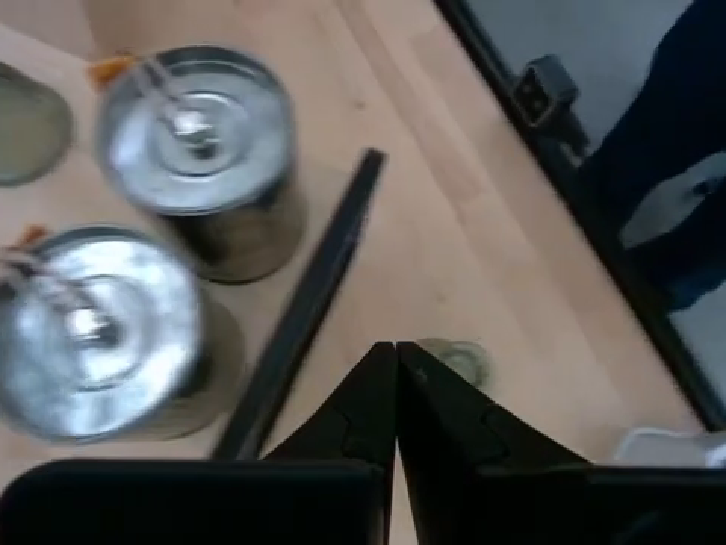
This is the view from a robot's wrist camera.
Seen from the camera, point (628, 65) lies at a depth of 59.2 inches.
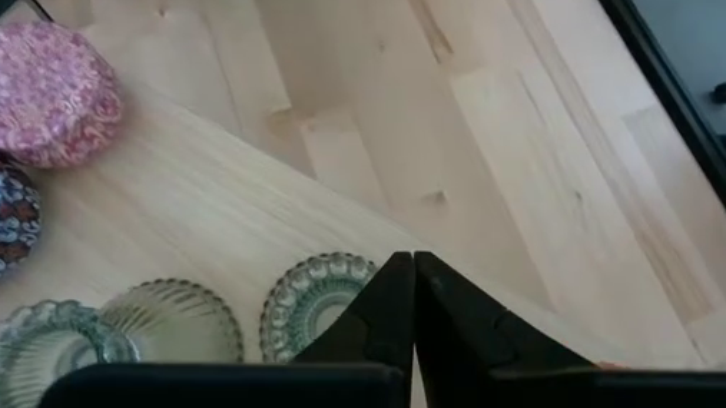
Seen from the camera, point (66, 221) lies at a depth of 8.6 inches.
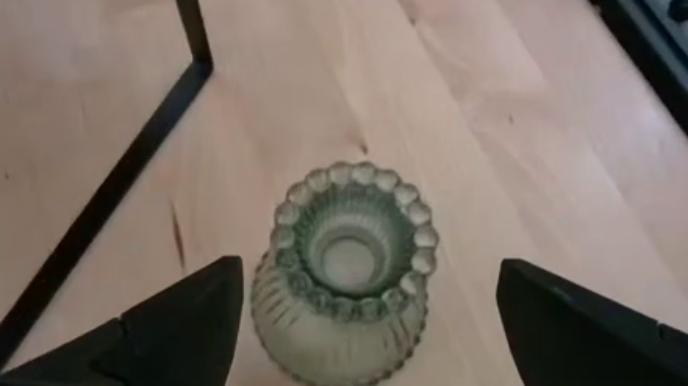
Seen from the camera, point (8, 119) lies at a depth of 8.7 inches.
